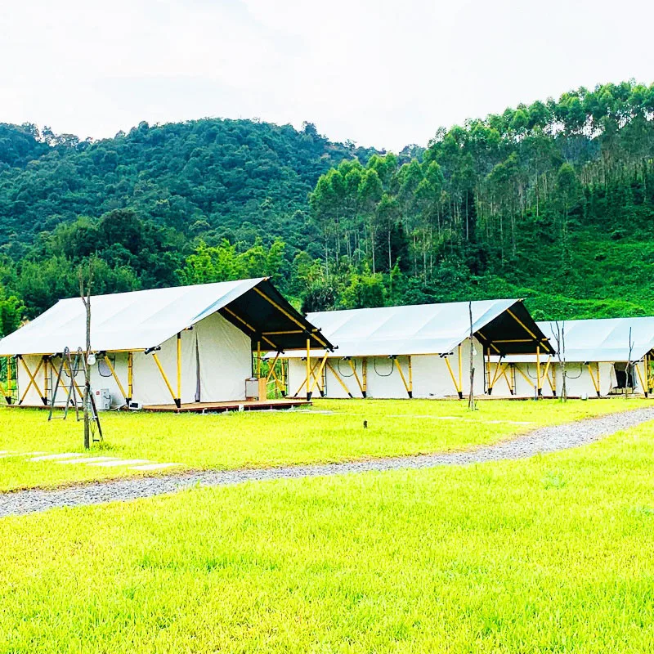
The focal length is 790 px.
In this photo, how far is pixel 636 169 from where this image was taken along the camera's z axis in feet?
238

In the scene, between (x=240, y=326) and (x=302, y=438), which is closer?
(x=302, y=438)

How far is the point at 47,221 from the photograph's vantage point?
2446 inches

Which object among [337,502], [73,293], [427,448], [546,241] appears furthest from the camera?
[546,241]

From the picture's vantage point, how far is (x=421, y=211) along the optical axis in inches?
2539

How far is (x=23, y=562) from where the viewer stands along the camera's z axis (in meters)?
5.16

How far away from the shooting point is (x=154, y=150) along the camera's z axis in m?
79.9

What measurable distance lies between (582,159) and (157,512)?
248ft

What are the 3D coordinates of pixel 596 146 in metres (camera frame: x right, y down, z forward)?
(25.90, -17.33, 75.94)

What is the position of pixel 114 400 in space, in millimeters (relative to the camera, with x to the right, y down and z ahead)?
(-5931, 2068, 22078)

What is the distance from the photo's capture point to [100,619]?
4078 millimetres

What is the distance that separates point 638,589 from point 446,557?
1.20 metres

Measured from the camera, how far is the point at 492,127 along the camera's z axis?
2891 inches

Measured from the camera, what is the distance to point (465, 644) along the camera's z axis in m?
3.71

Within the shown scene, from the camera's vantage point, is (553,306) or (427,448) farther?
(553,306)

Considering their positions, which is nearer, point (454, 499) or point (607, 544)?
point (607, 544)

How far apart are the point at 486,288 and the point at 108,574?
53733mm

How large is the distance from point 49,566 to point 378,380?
984 inches

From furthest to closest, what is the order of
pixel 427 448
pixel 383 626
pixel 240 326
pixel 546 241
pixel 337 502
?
pixel 546 241
pixel 240 326
pixel 427 448
pixel 337 502
pixel 383 626

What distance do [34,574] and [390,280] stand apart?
53.2 meters

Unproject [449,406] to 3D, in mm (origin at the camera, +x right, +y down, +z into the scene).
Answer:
(3511, 2290, 22688)

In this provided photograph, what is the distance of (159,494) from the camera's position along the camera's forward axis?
309 inches

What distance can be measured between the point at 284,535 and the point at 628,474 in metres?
4.56
